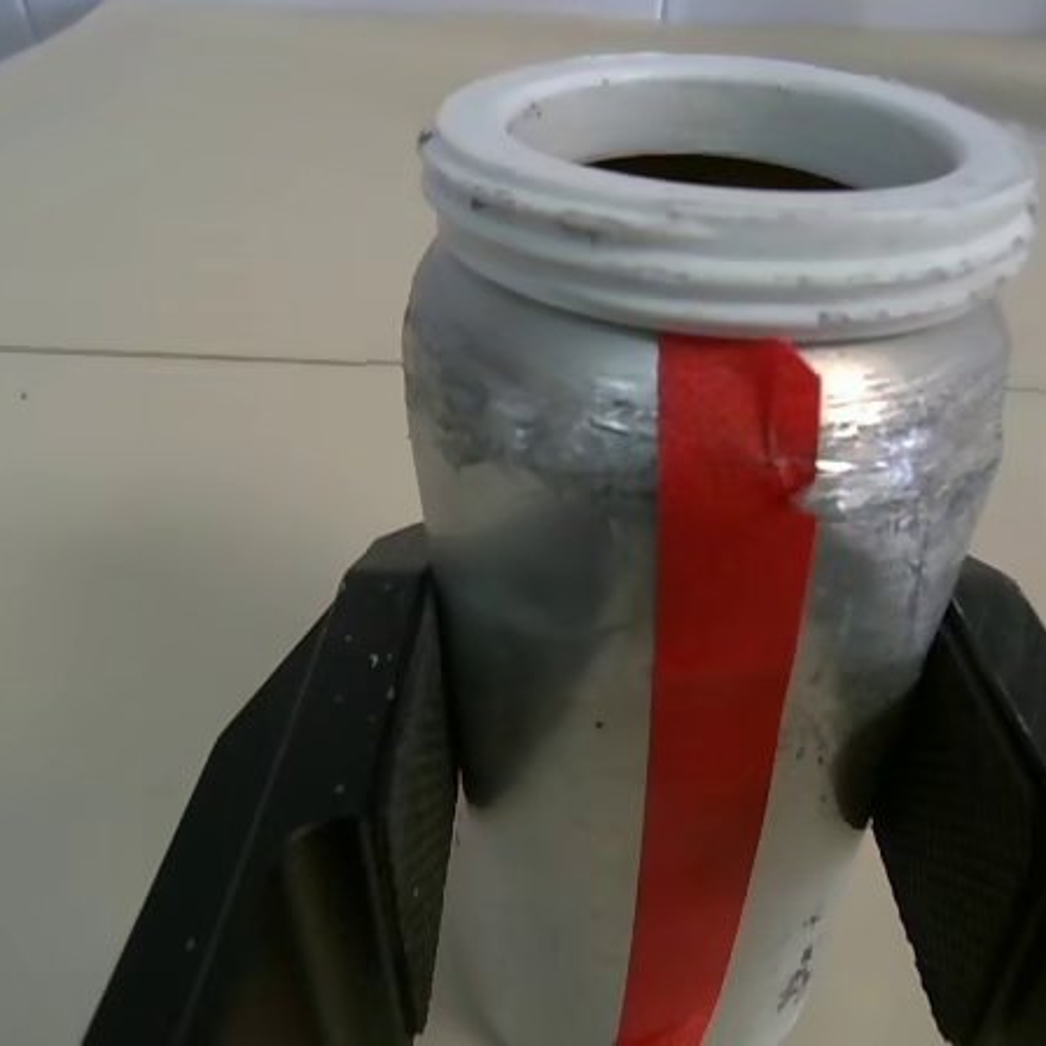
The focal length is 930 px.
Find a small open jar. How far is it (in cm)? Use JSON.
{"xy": [713, 629], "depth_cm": 6.1}
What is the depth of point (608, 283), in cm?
5.6
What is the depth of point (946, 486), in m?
0.061
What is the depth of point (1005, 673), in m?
0.065
